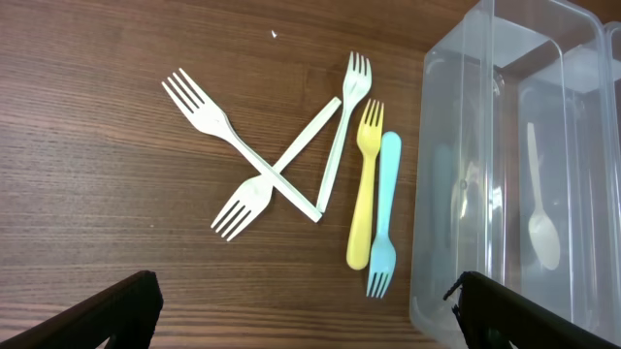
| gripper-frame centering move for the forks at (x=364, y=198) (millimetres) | right by 50, down by 75 |
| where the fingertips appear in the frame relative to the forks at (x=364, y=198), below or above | below |
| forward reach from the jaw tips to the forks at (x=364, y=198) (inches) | 7.2 |
